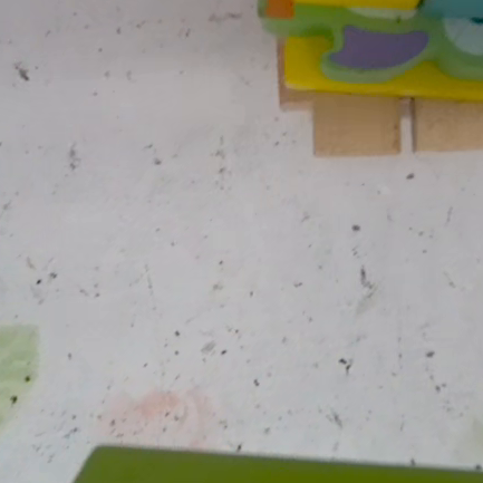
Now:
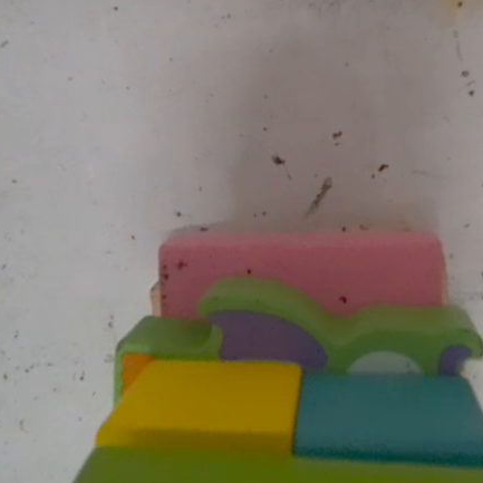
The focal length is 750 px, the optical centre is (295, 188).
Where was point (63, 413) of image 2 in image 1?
[167, 65]
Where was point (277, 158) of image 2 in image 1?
out of view
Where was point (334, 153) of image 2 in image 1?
out of view
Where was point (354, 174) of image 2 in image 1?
out of view
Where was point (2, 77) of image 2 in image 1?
out of view
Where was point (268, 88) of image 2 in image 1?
out of view
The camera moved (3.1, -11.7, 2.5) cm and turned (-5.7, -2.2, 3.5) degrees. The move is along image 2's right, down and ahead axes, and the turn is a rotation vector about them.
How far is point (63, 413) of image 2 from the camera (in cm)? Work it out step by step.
Same point in image 1: (167, 65)
Lens distortion: small, but non-square pixels can throw off triangulation
Estimated depth: about 21.1 cm
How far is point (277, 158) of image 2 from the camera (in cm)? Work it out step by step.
Same point in image 1: out of view, so can't triangulate
Estimated depth: about 20.0 cm
